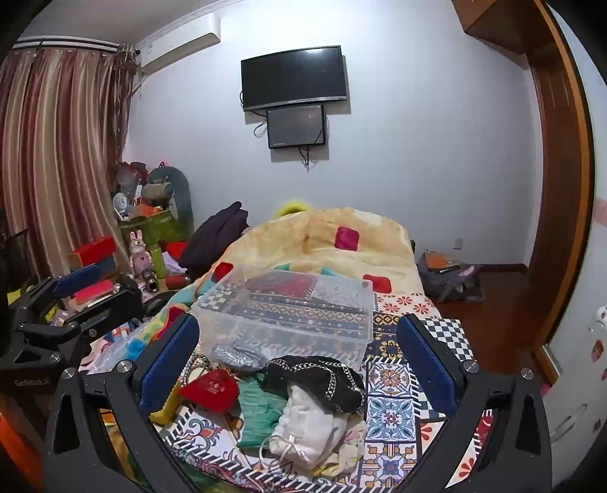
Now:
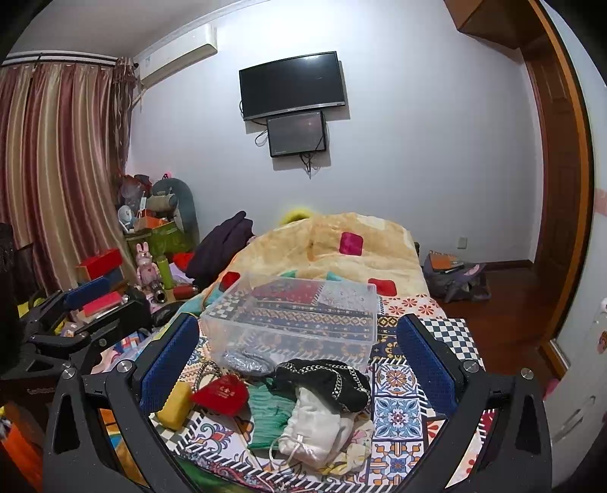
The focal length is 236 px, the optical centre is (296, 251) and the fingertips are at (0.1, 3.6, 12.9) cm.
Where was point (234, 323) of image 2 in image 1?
[226, 316]
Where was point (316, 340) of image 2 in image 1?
[309, 336]
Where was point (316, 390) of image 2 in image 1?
[309, 389]
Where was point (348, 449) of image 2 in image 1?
[340, 450]
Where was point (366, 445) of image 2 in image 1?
[358, 446]
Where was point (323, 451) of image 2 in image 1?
[315, 452]
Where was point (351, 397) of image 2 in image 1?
[345, 397]
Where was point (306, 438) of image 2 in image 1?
[298, 439]
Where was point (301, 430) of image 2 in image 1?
[292, 430]
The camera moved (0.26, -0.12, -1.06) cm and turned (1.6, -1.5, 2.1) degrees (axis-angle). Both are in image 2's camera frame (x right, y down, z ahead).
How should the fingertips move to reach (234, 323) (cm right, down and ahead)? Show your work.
Same point in image 1: (226, 316)
Lens distortion: small
Corrected for the turn = (226, 316) rotated by (-1.6, 1.5, -2.1) degrees = (235, 325)
Shift in y = 325 − 323 = 2 px, too small to triangulate
Depth ≈ 32.0 cm
Right of the camera ≈ -8.9 cm
Down from the camera ≈ 10.4 cm
From the fingertips = (right, down, depth) − fingertips = (-8.9, 10.4, 32.0) − (0.1, 3.6, 12.9) = (-9.0, 6.8, 19.1) cm
Between the fingers? no
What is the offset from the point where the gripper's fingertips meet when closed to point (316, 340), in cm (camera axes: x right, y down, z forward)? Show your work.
Same point in image 1: (309, 336)
Lens distortion: small
Corrected for the turn = (309, 336) rotated by (-1.6, 1.5, -2.1) degrees = (319, 343)
Shift in x = 319 − 316 = 3 px, too small to triangulate
Depth ≈ 28.6 cm
Right of the camera ≈ 2.6 cm
Down from the camera ≈ 11.4 cm
From the fingertips = (right, down, depth) − fingertips = (2.6, 11.4, 28.6) − (0.1, 3.6, 12.9) = (2.5, 7.8, 15.7) cm
Between the fingers? no
